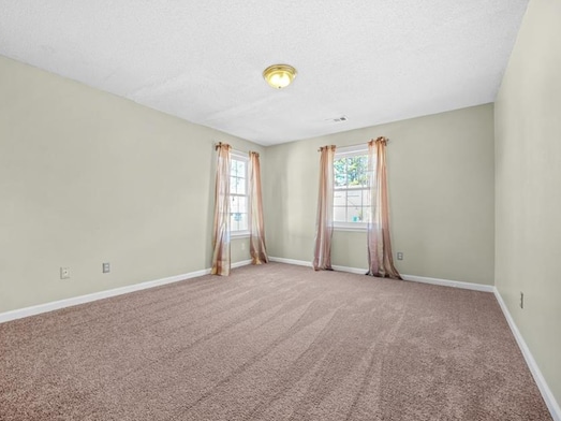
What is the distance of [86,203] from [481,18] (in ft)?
13.0

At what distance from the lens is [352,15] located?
2075 mm

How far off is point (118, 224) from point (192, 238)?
1.15 meters

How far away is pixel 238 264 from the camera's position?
5108 mm

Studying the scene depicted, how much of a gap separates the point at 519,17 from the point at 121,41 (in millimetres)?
3074

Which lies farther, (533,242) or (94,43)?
(94,43)

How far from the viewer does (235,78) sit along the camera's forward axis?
2985 millimetres

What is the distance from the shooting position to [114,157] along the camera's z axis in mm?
3279

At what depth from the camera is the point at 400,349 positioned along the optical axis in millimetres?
2156

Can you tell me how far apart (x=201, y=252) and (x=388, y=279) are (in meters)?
2.88

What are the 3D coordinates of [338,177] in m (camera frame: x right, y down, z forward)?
(1.01, -0.58, 5.11)

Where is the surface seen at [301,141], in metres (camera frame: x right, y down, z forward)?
(0.39, -1.33, 5.47)

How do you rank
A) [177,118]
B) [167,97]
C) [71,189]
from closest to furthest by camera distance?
[71,189] → [167,97] → [177,118]

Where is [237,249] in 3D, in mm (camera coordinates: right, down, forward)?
(-812, 721, 5168)

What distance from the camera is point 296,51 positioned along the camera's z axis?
2.49 metres

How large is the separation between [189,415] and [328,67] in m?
2.94

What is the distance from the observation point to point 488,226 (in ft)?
12.5

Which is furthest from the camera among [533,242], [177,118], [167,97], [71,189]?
[177,118]

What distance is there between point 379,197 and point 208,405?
147 inches

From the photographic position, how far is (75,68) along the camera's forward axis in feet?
8.82

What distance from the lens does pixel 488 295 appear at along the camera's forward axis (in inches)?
141

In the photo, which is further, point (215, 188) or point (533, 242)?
point (215, 188)

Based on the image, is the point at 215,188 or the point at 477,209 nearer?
the point at 477,209
